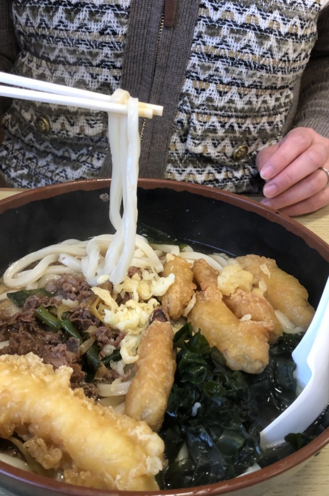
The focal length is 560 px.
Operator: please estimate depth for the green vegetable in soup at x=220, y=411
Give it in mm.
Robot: Judging by eye, the green vegetable in soup at x=220, y=411 is 318 mm from the camera.
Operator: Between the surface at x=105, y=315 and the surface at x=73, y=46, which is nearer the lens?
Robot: Comparing the surface at x=73, y=46 and the surface at x=105, y=315, the smaller distance from the camera belongs to the surface at x=105, y=315.
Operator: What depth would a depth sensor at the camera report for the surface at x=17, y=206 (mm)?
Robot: The photo places the surface at x=17, y=206 at a depth of 413 mm.
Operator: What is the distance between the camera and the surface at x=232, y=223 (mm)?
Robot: The surface at x=232, y=223 lies at roughly 456 mm from the camera.
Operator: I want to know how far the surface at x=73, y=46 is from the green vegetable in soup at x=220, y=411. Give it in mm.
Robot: Straight-line distance, the surface at x=73, y=46 to the green vegetable in soup at x=220, y=411: 323 mm.
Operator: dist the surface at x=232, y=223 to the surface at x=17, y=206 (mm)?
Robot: The segment joining the surface at x=232, y=223 and the surface at x=17, y=206 has a length of 170 mm.
